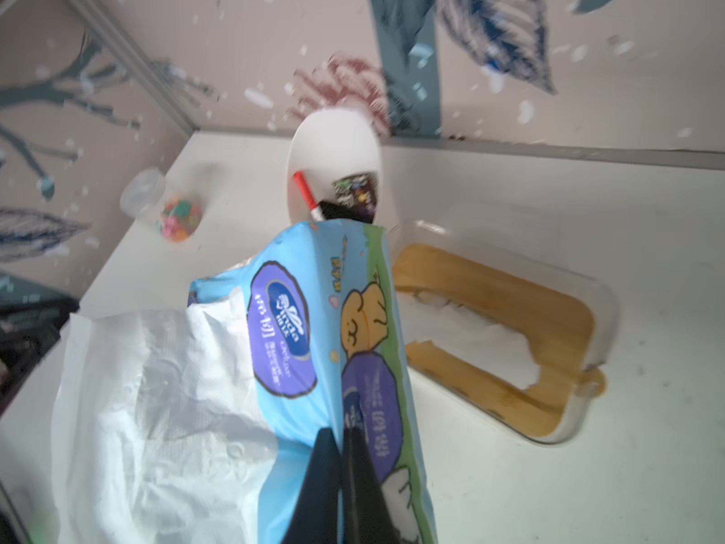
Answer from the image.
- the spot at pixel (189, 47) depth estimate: 21.6 inches.
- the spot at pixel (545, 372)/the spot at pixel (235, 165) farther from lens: The spot at pixel (235, 165).
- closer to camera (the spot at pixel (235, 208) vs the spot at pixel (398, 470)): The spot at pixel (398, 470).
